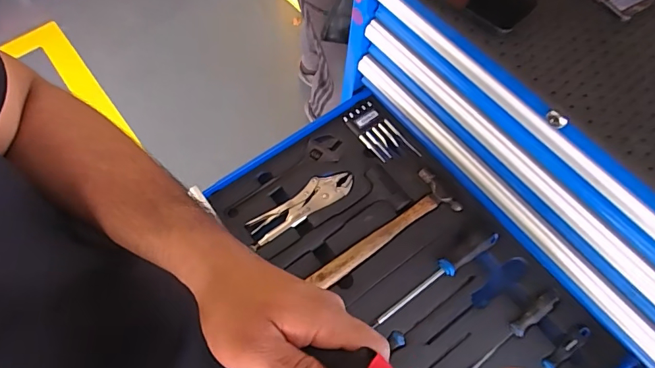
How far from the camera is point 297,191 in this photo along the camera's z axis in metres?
0.764

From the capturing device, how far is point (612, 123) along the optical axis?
0.468m

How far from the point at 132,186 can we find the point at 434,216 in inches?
21.76

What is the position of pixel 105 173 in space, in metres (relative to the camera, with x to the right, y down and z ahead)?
(-0.167, -0.008, 0.312)

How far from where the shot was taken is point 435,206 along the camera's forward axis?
761mm

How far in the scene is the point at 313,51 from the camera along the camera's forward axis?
4.884 feet

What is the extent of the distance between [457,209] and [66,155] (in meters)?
0.616

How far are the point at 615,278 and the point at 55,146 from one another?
0.674 meters

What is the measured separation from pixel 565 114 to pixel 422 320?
1.175ft

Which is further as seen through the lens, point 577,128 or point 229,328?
point 577,128

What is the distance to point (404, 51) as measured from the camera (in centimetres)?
67.6

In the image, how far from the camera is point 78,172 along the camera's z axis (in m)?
0.314

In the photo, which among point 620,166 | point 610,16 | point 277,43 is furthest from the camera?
point 277,43

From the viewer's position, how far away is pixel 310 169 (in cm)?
78.6

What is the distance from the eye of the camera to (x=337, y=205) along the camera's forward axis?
0.755 metres

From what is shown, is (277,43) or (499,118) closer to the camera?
(499,118)

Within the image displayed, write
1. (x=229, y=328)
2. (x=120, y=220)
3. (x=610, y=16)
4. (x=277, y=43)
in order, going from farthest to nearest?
(x=277, y=43) > (x=610, y=16) > (x=120, y=220) > (x=229, y=328)

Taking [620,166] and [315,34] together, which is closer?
[620,166]

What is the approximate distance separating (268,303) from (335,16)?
75.2 cm

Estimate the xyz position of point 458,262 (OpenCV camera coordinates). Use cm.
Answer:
(20.7, 12.5, 71.9)

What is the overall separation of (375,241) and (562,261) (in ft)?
0.883

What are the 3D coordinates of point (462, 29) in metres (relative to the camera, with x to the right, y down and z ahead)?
(0.157, -0.182, 0.517)

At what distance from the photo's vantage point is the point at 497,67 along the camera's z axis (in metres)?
0.511
